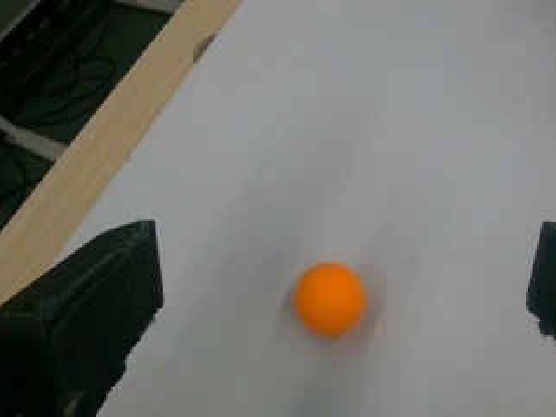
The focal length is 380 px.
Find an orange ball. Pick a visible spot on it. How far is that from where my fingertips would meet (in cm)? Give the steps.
Where the fingertips would meet: at (343, 233), depth ≈ 11.4 cm
Orange ball: at (330, 291), depth ≈ 20.5 cm
Forward = object depth - fingertip depth = 20.5 - 11.4 = 9.1 cm
Right of the fingertips ≈ 0.1 cm
Down from the fingertips ≈ 3.7 cm
Distance = √(forward² + right² + down²) = √(9.1² + 0.1² + 3.7²) = 9.8 cm
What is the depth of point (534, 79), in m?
0.28
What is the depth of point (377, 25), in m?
0.34
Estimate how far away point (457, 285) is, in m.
0.23
